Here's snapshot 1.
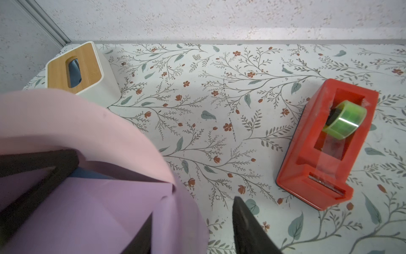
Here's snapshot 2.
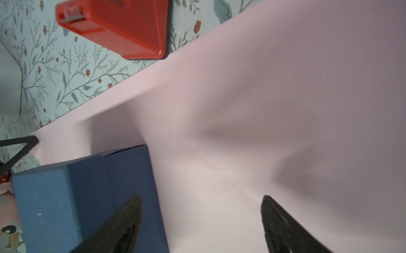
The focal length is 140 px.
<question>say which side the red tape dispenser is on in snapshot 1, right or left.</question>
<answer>right</answer>
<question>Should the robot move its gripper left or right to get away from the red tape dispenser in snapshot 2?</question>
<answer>right</answer>
